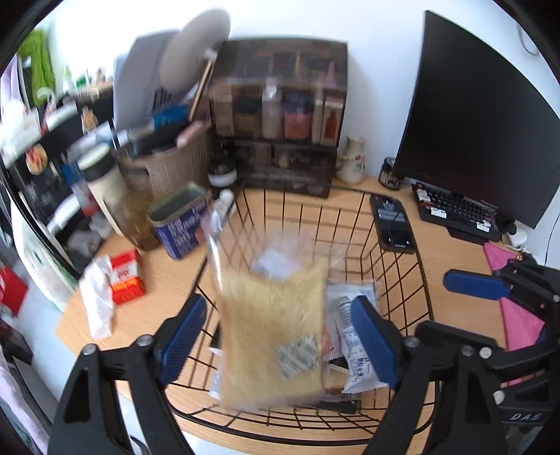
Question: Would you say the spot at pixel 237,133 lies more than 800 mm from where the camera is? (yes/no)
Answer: no

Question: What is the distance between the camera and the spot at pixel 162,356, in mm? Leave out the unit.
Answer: 61

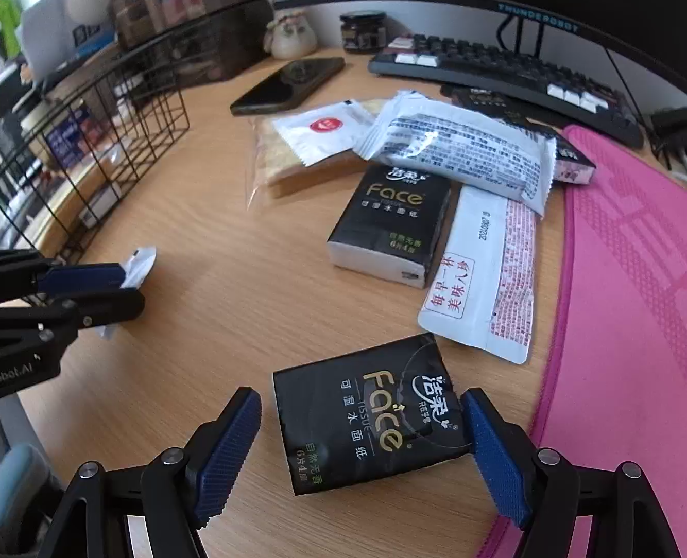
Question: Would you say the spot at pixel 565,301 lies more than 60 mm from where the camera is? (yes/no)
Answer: yes

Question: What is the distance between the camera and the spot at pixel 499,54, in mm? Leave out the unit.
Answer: 272

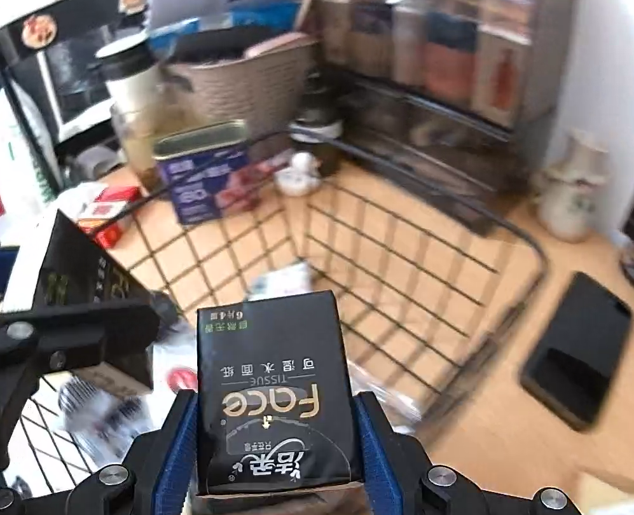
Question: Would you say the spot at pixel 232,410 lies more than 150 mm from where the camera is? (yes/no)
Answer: no

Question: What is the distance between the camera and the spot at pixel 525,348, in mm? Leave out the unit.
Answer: 279

